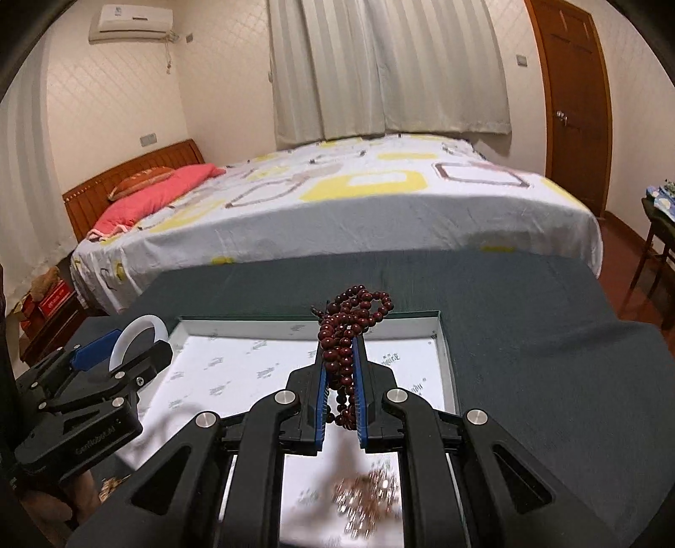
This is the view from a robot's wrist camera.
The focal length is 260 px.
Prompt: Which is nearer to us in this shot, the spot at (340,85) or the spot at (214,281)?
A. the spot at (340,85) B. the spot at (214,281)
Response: B

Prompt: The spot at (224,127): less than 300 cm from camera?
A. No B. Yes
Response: B

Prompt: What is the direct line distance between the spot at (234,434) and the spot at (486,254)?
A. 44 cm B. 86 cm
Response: A

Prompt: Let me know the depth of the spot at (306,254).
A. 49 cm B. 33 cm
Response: A

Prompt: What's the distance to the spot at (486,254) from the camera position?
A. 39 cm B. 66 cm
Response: A

